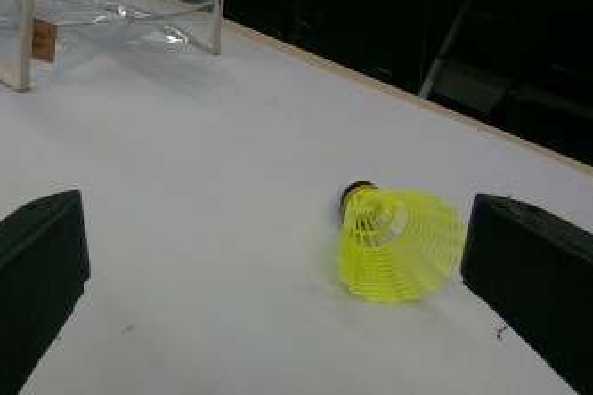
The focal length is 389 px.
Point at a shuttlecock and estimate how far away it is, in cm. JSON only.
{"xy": [395, 245], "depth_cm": 22.5}
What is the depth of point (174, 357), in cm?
16.6
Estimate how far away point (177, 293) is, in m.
0.19
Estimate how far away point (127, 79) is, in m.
0.37
